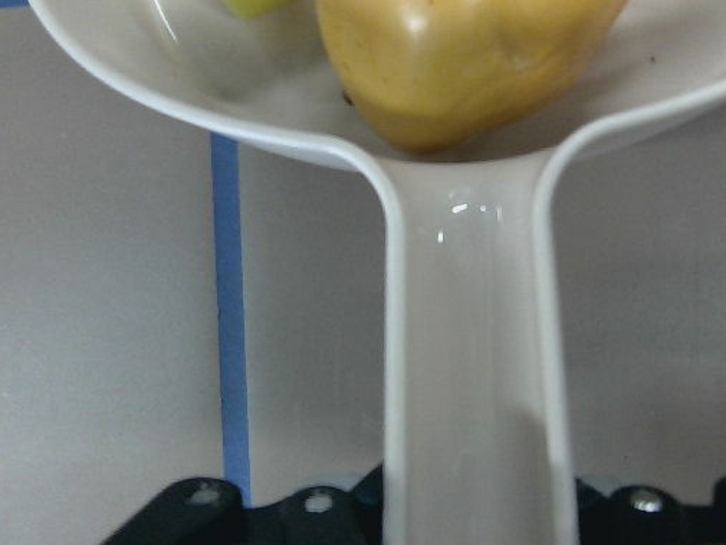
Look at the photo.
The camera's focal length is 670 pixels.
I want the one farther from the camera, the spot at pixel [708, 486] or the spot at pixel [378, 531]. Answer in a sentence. The spot at pixel [708, 486] sits farther back.
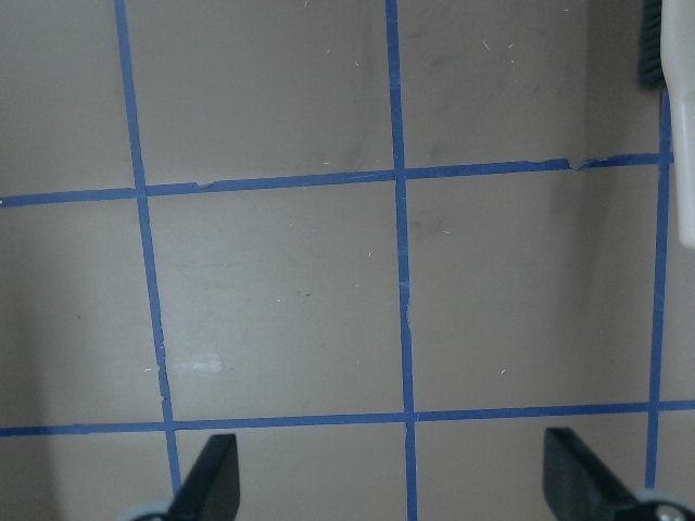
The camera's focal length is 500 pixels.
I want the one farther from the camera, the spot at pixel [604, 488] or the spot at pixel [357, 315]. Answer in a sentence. The spot at pixel [357, 315] sits farther back.
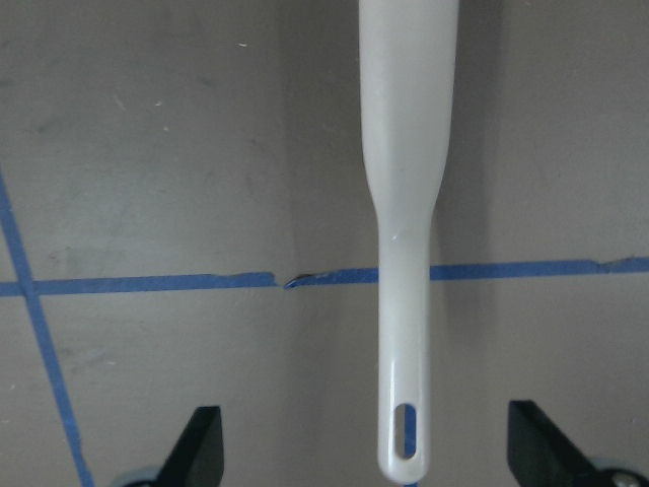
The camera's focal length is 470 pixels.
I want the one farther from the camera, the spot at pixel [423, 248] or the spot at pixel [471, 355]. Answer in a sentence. The spot at pixel [471, 355] sits farther back.
